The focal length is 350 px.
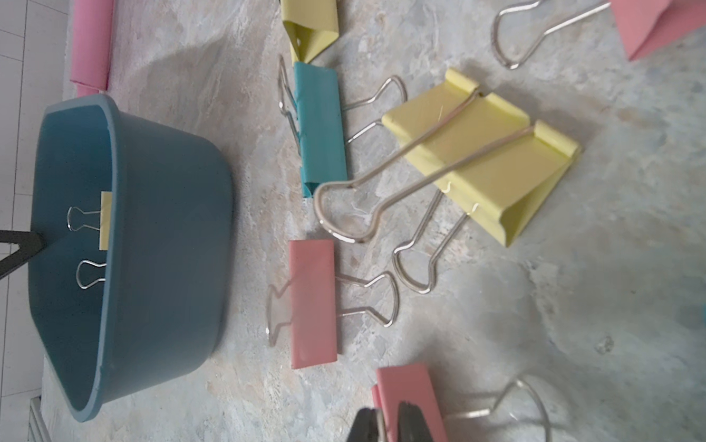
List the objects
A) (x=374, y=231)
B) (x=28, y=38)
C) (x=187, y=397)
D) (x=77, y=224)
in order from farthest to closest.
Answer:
(x=28, y=38), (x=77, y=224), (x=187, y=397), (x=374, y=231)

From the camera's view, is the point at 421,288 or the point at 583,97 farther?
the point at 421,288

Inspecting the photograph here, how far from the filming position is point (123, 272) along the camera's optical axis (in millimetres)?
183

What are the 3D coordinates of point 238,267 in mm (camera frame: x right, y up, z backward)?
(-69, -27, -227)

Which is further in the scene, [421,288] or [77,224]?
[77,224]

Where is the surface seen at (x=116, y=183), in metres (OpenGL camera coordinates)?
(-0.109, 0.016, -0.177)

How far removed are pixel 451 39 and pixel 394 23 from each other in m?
0.030

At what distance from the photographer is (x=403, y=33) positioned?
0.143 m

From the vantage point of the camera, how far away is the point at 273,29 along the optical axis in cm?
20.9

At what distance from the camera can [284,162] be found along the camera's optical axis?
0.198m

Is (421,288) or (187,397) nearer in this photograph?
(421,288)

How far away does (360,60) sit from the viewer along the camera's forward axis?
0.160 m

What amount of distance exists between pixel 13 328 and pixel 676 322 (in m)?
0.928

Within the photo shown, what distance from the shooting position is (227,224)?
227 mm

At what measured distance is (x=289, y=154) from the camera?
194mm

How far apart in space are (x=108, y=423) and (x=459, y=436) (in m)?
0.421

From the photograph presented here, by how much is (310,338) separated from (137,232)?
0.102m

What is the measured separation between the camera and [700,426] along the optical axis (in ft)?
0.251

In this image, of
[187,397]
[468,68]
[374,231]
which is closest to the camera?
[468,68]

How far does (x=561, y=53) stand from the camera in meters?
0.100

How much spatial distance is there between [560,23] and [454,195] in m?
0.058

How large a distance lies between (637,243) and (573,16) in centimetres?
6.3

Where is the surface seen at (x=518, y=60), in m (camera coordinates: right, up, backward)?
(0.054, 0.048, -0.109)
